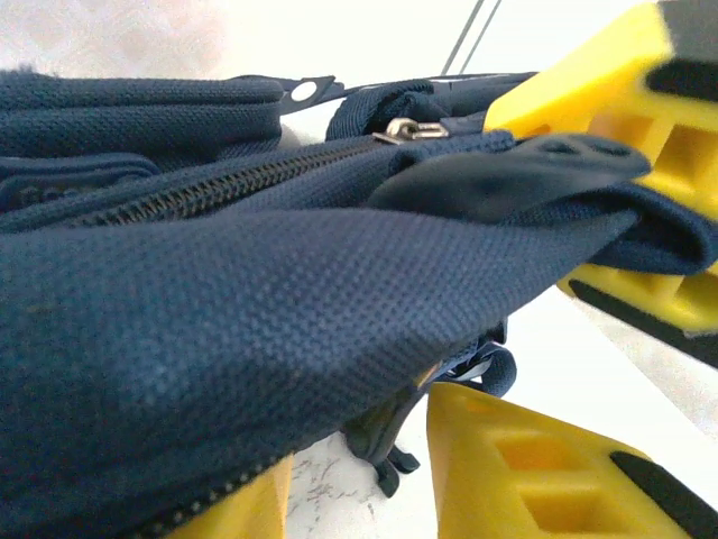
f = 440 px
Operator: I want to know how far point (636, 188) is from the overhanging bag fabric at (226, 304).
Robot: approx. 7.0 centimetres
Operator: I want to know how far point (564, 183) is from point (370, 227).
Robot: approx. 3.1 centimetres
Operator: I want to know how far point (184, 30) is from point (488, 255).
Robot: approx. 42.5 centimetres
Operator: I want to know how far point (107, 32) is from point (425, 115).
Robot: approx. 36.6 centimetres
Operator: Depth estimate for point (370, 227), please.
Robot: approx. 5.6 centimetres
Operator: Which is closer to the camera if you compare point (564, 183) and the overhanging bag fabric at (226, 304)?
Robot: the overhanging bag fabric at (226, 304)
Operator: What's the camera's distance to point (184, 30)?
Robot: approx. 38.7 centimetres
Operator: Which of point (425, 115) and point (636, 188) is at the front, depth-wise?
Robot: point (636, 188)
